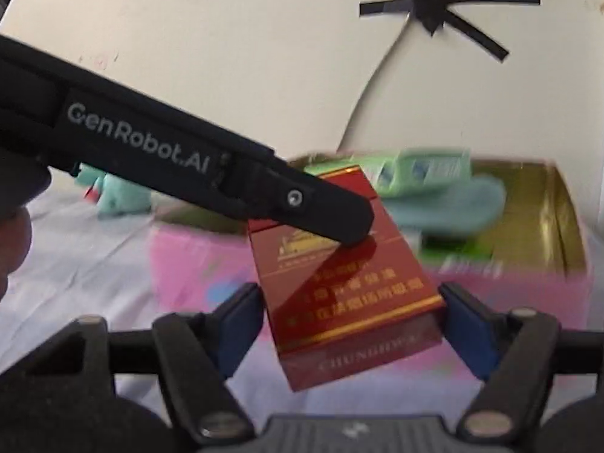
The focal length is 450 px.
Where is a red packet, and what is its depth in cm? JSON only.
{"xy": [346, 312], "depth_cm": 11.9}
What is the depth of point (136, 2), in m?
0.577
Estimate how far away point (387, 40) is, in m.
0.556
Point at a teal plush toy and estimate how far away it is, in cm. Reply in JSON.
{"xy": [118, 197], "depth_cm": 53.2}
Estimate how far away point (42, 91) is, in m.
0.076
